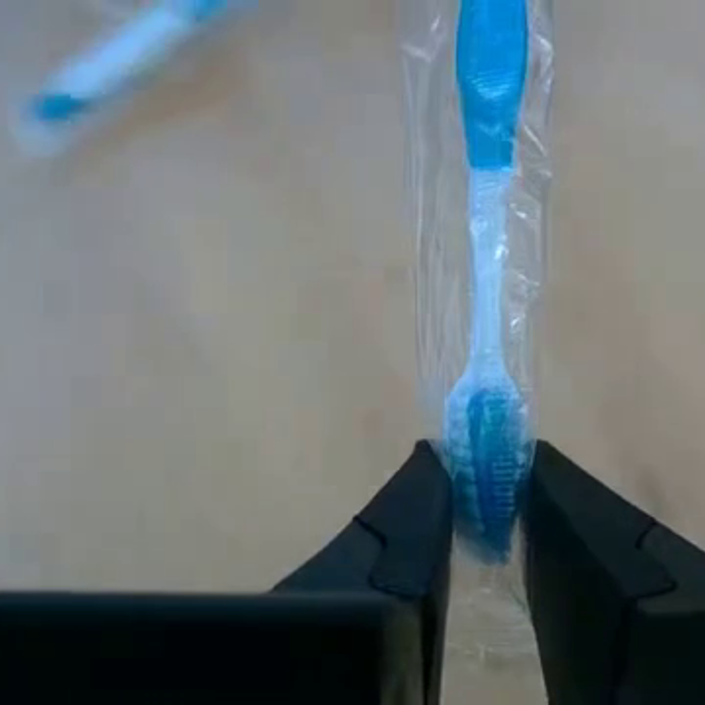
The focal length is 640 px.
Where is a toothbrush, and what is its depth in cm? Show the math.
Pixel: (122, 59)
Edges: (103, 39), (135, 84)
Size in the image = sqrt((135 - 103)^2 + (84 - 39)^2) = 55 px
True size: about 1.9 cm
Depth = focal length * true size / size in the image = 640 * 1.9 / 55 = 22.1 cm
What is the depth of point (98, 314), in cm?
19.7
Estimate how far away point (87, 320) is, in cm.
19.6
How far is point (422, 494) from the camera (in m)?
0.082
